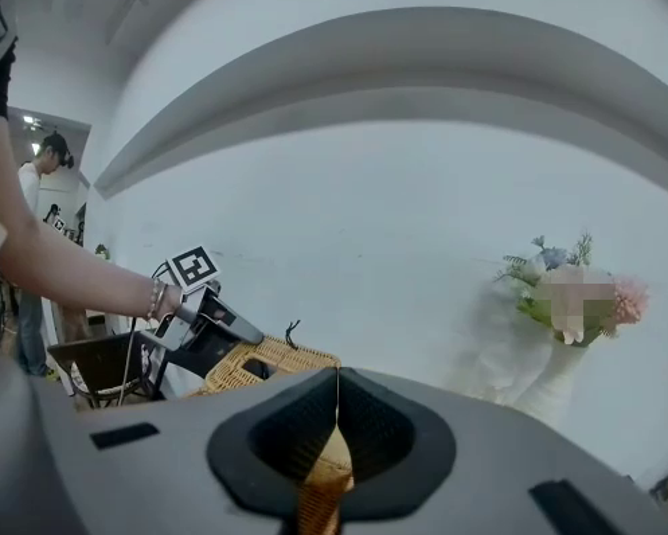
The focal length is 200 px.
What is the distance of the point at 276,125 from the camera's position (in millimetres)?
491

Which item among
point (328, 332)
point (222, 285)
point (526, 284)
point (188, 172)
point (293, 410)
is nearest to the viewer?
point (293, 410)

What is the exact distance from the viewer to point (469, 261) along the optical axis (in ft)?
1.09

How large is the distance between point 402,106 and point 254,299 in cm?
59.2

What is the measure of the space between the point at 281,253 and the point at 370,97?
16.94 inches

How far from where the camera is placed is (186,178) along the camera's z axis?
670 millimetres

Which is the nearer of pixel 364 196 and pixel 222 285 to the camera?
pixel 364 196

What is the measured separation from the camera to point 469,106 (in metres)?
0.31

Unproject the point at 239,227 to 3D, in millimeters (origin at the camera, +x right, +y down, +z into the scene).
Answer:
(-267, -113, 545)

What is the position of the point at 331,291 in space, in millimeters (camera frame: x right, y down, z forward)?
(-6, 51, 441)

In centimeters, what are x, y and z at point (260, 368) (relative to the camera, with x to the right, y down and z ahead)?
(-11.0, 14.9, 27.1)

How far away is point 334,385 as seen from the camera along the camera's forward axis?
97 millimetres

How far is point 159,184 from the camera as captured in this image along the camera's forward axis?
780mm

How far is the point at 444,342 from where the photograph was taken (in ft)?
1.15

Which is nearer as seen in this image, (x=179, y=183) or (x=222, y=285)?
(x=222, y=285)

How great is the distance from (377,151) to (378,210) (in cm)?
13.1

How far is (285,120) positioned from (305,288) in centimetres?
45.5

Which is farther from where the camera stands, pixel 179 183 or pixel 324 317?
pixel 179 183

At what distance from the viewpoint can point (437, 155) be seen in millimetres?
345

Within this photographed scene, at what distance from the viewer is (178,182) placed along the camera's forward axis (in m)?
0.70

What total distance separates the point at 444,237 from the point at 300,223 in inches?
12.26

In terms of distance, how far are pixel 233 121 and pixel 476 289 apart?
83.9cm

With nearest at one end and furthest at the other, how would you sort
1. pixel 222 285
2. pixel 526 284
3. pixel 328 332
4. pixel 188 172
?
pixel 526 284
pixel 328 332
pixel 222 285
pixel 188 172
